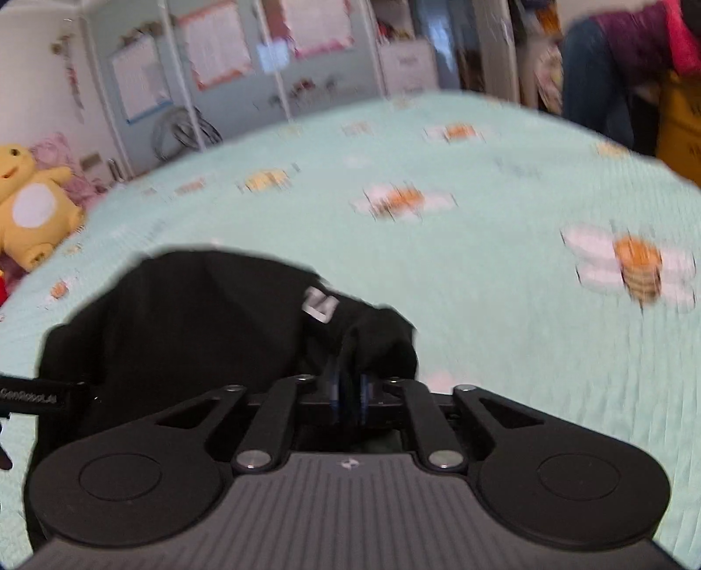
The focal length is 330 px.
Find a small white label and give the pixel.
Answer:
(320,304)

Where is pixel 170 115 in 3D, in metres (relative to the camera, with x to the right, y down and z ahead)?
(-1.351, -1.260, 1.916)

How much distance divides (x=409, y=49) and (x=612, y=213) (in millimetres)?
2144

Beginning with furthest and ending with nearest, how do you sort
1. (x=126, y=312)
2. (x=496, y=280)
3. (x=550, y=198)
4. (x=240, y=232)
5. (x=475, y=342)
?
(x=240, y=232)
(x=550, y=198)
(x=496, y=280)
(x=475, y=342)
(x=126, y=312)

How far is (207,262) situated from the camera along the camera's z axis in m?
0.203

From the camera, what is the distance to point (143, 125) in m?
1.901

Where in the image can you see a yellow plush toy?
(30,206)

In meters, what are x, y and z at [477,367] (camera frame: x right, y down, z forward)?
(0.092, 0.060, 0.227)

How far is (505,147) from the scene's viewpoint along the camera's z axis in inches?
22.96

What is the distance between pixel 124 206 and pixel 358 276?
1096 mm

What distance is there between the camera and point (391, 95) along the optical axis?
203.3cm

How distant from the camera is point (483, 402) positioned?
3.24 inches

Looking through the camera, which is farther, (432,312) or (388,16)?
(388,16)

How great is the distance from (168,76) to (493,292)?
2.558 meters

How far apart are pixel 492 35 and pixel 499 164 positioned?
8.056 ft

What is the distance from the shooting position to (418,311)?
28.6 centimetres

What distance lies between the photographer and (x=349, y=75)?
1.929 meters

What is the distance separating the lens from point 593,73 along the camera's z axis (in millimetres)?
694

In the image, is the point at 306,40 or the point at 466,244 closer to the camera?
the point at 466,244
